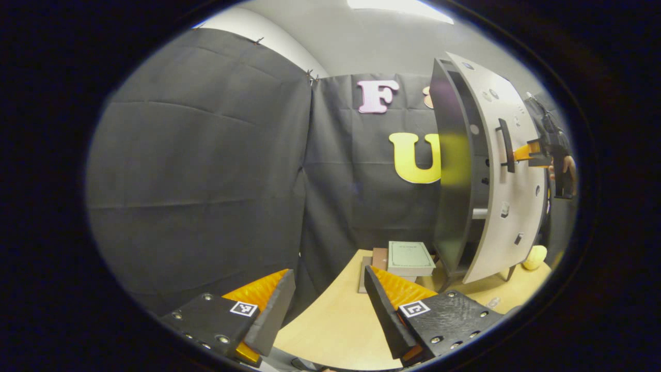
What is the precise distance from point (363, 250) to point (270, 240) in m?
0.536

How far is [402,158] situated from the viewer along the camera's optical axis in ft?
2.777

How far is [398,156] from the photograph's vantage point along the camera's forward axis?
2.802ft

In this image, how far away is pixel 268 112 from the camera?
75.6cm

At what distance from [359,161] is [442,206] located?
21.16 inches

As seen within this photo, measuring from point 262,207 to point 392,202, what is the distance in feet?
2.228

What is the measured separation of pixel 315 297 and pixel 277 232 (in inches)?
31.19

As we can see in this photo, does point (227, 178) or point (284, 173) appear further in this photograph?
point (284, 173)

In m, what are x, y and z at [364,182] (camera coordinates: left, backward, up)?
(-0.198, -0.919, 0.038)

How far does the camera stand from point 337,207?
3.196 feet

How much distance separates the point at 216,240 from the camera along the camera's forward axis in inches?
19.95

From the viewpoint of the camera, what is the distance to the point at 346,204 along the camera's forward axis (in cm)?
95.7

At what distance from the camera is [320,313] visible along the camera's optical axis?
36.8 centimetres

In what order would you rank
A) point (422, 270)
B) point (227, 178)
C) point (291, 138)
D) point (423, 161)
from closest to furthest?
point (422, 270), point (227, 178), point (423, 161), point (291, 138)

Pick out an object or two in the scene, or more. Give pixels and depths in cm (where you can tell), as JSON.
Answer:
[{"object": "dark grey cabinet", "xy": [452, 180], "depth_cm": 48.8}, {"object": "dark bar handle", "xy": [507, 145]}, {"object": "wooden table", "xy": [330, 325]}]

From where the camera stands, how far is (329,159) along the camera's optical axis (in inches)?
38.68

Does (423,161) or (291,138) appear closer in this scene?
(423,161)

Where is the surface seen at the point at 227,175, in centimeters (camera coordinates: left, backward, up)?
(41.5, -57.6, 6.0)
